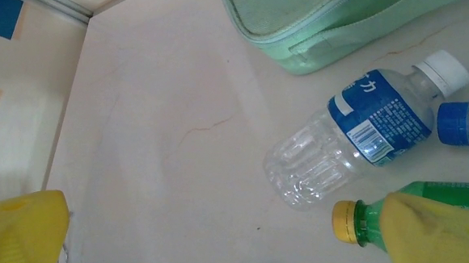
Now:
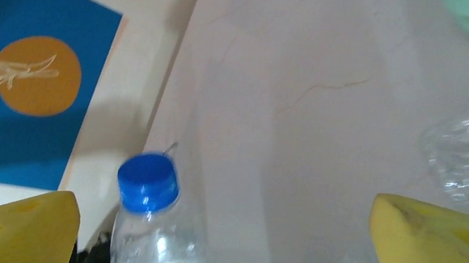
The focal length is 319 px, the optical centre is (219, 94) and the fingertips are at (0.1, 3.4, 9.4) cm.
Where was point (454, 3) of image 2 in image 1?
[268, 52]
